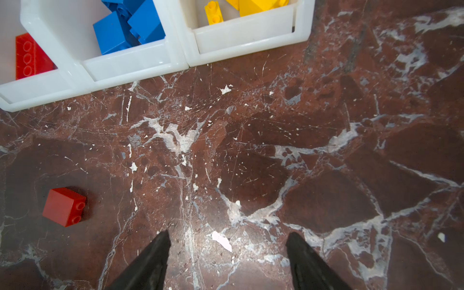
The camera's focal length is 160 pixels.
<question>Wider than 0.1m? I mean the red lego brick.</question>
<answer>No</answer>
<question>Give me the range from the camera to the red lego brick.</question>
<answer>It's about 0.194m away.</answer>
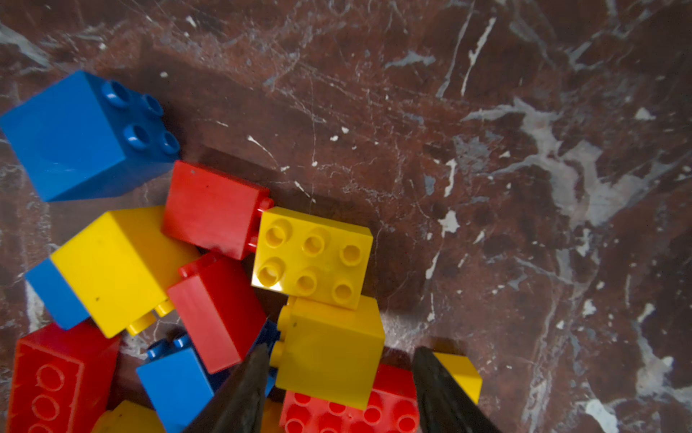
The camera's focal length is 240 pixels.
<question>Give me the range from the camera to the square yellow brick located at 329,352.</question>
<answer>It's about 0.095m away.</answer>
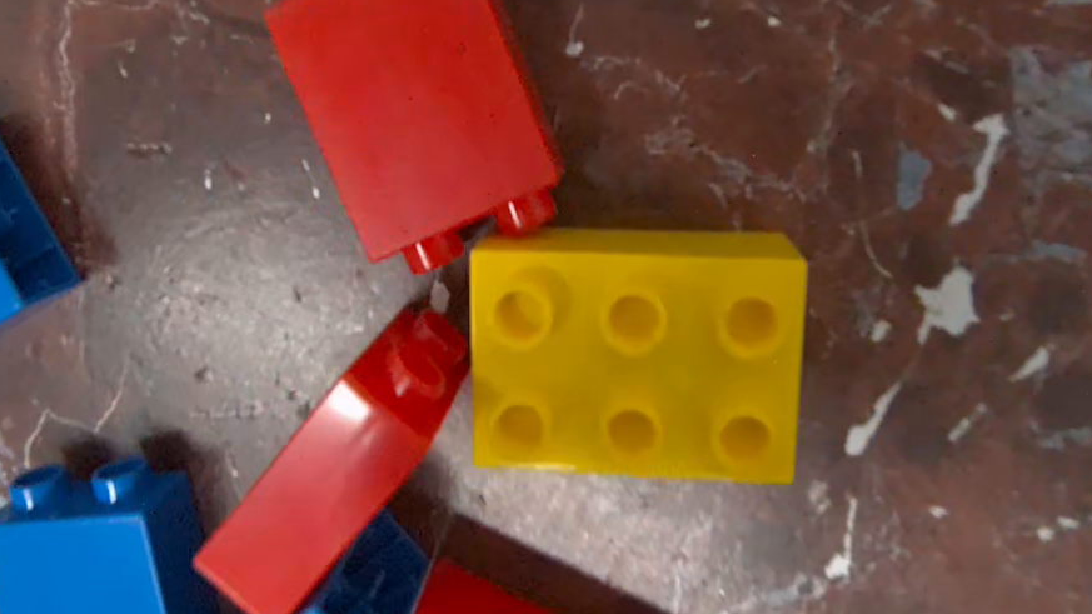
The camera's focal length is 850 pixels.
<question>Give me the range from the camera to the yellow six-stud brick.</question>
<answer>It's about 0.123m away.</answer>
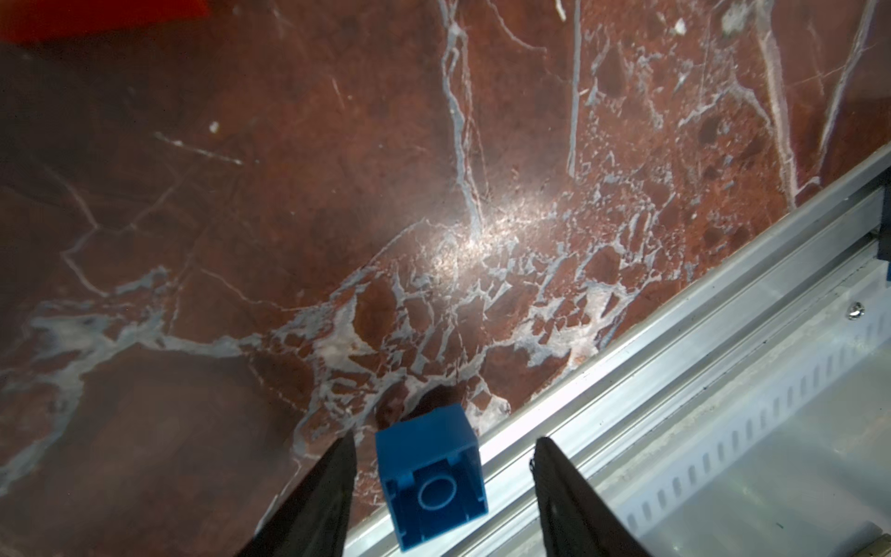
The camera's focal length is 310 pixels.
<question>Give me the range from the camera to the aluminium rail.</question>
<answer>It's about 0.155m away.</answer>
